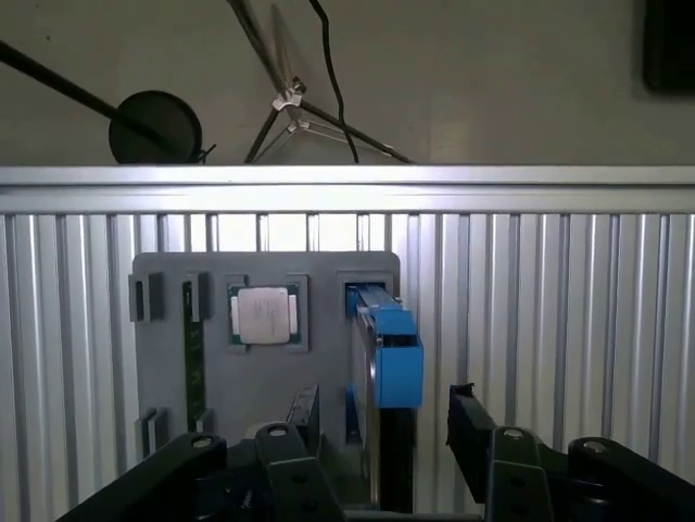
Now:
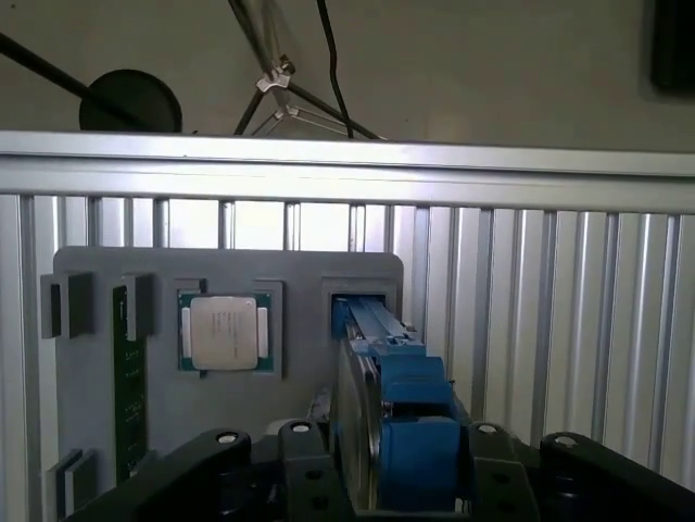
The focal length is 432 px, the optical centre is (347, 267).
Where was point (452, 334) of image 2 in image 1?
[439, 313]
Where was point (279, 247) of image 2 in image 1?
[303, 248]
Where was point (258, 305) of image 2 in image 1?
[289, 293]
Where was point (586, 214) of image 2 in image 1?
[545, 216]
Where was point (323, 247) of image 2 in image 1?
[337, 248]
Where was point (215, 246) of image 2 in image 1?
[254, 249]
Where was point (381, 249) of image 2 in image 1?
[382, 248]
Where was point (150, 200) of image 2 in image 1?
[203, 215]
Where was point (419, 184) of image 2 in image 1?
[410, 197]
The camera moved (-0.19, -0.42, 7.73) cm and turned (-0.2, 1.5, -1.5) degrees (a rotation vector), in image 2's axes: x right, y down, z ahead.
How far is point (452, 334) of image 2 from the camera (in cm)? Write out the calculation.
Same point in image 1: (439, 313)
Lens distortion: small
Corrected for the turn = (439, 313) rotated by (0.2, -1.5, 1.5) degrees = (426, 313)
Disparity in x = 426 - 452 = -26 px
Pixels from centre = 426 - 347 = 79 px
Depth = (focal length * move right - pixels from centre * move ahead) / disparity = (432 * (-0.19) - 79 * 7.73) / (-26) = (-82.08 - 610.67) / (-26) = -692.75 / (-26) = 26.6 cm
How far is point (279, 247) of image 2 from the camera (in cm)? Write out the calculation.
Same point in image 1: (303, 248)
Lens distortion: small
Corrected for the turn = (303, 248) rotated by (0.2, -1.5, 1.5) degrees = (292, 245)
Disparity in x = 292 - 279 = 13 px
Pixels from centre = 292 - 347 = -55 px
Depth = (focal length * move right - pixels from centre * move ahead) / disparity = (432 * (-0.19) - (-55) * 7.73) / 13 = (-82.08 - (-425.15)) / 13 = 343.07 / 13 = 26.4 cm
